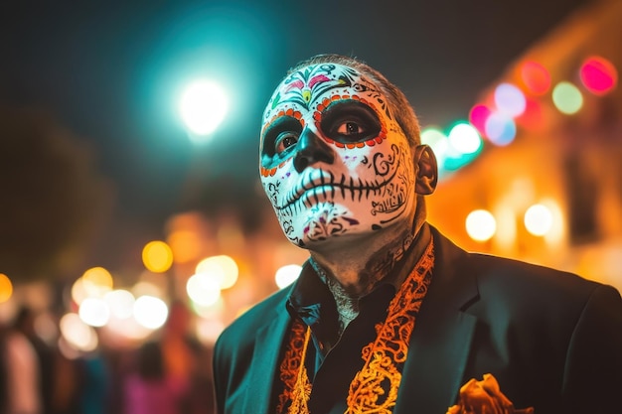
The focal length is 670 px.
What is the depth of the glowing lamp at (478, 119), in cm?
471.5
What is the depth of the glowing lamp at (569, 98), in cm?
643.6
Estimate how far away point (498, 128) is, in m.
6.156
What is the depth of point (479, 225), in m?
6.186
